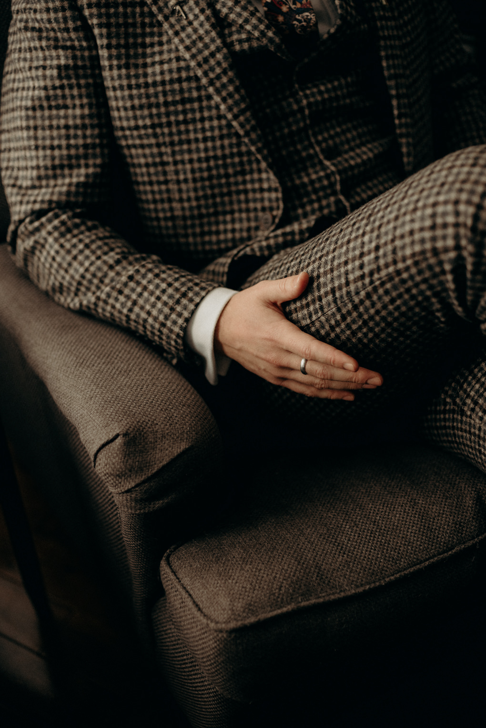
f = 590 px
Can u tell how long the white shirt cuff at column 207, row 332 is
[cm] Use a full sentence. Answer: The object referred to as the white shirt cuff at column 207, row 332 is roughly 10.0 cm long.
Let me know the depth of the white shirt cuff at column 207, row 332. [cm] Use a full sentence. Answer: The white shirt cuff at column 207, row 332 appears at a camera distance of 63.4 cm.
